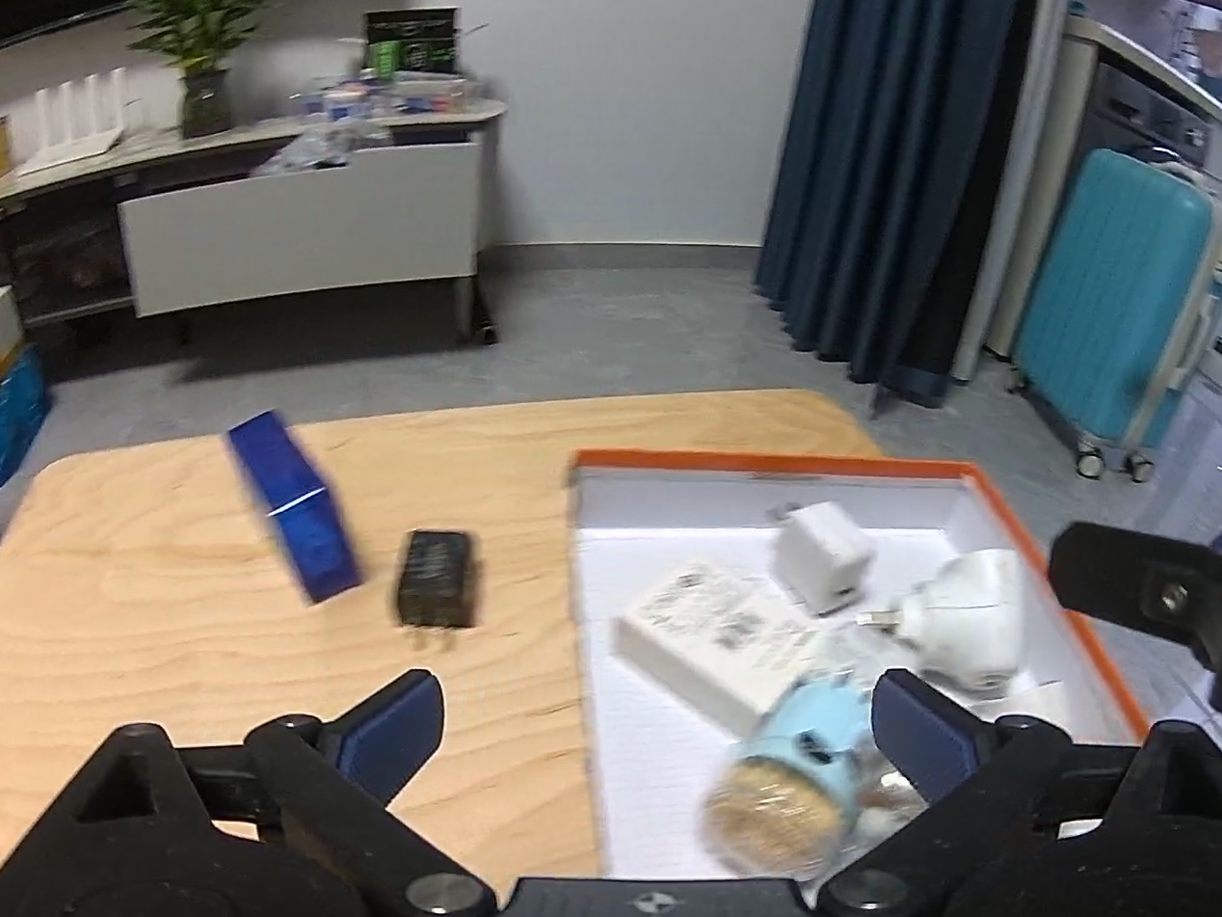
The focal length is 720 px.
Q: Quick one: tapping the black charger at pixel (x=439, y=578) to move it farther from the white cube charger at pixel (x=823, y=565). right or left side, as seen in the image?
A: Right
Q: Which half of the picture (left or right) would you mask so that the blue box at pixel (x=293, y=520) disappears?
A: Left
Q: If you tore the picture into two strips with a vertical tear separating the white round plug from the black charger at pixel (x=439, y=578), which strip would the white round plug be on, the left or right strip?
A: Right
